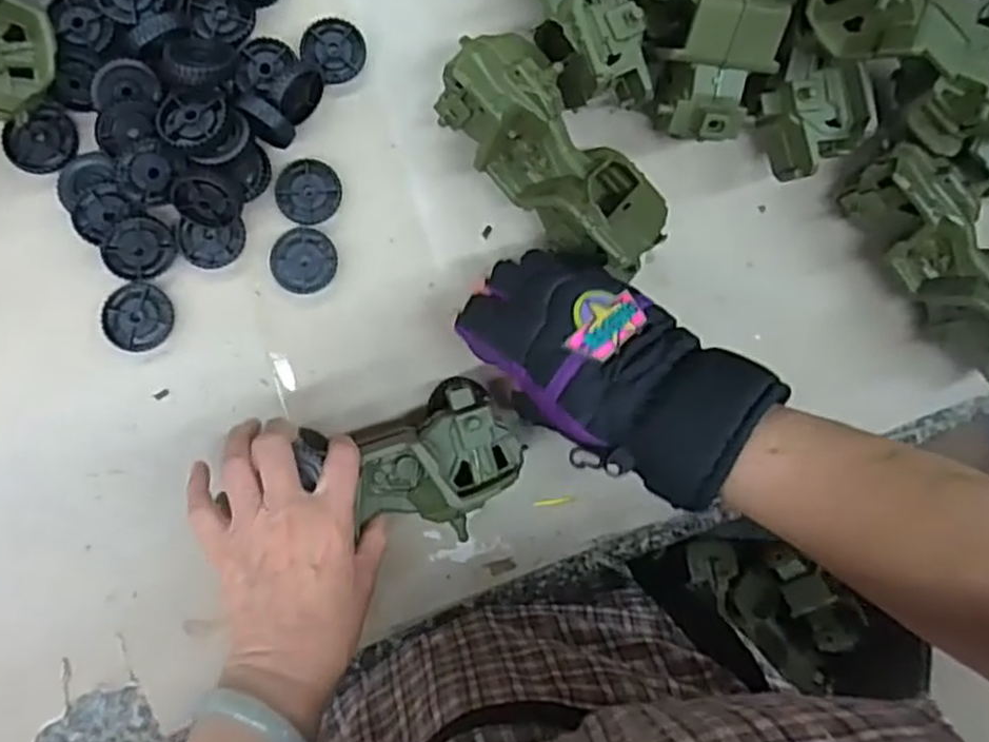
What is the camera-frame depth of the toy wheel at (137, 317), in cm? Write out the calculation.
Edges: (100, 317), (175, 317)
True size parallel to the image plane ≈ 4.9 cm
Size in pixels = 175 − 100 = 75 px
Focal length ≈ 770 px
Depth = focal length × true size / size in pixels = 770 × 4.9 / 75 = 50.3 cm
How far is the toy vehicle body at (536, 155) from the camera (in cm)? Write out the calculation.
Edges: (459, 48), (640, 267)
True size parallel to the image plane ≈ 19.1 cm
Size in pixels = √((640 − 459)² + (267 − 48)²) = 284 px
Depth = focal length × true size / size in pixels = 770 × 19.1 / 284 = 51.8 cm
